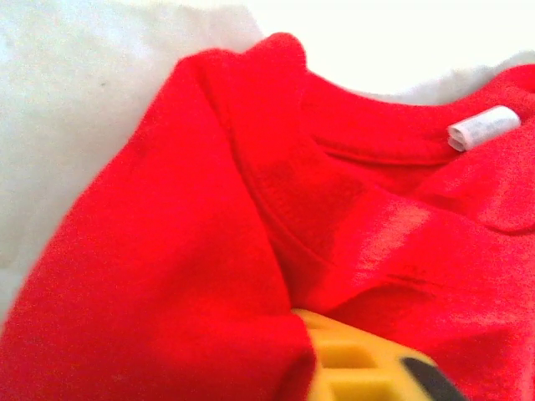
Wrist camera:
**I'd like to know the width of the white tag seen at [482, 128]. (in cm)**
1.0 cm

